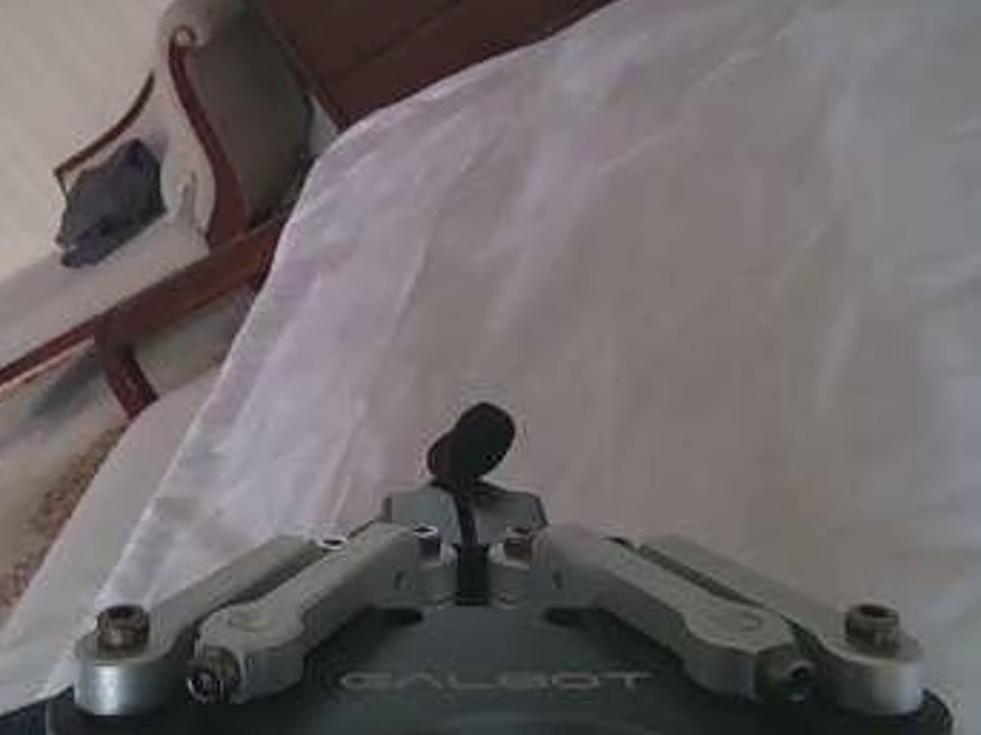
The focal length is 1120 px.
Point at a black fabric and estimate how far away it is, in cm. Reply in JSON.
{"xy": [112, 201], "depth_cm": 344.7}
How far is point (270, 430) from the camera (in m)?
0.98
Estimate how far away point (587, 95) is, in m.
1.20
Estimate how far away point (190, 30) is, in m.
2.95
